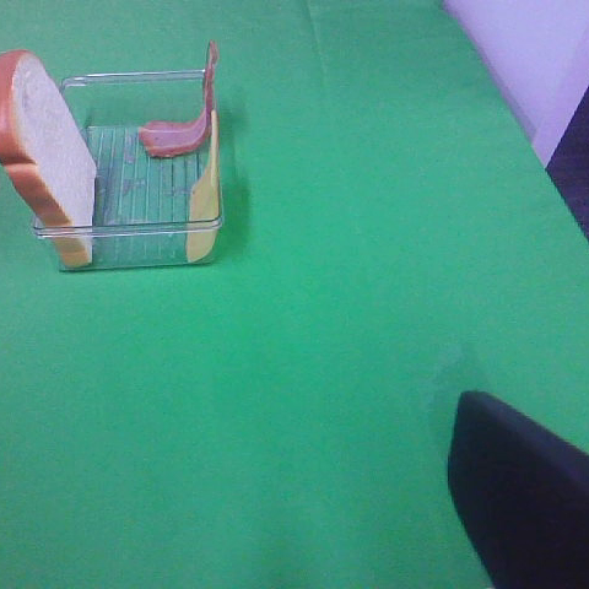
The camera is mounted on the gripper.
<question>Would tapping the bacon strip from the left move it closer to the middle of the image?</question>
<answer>Yes</answer>
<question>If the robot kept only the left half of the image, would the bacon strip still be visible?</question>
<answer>Yes</answer>
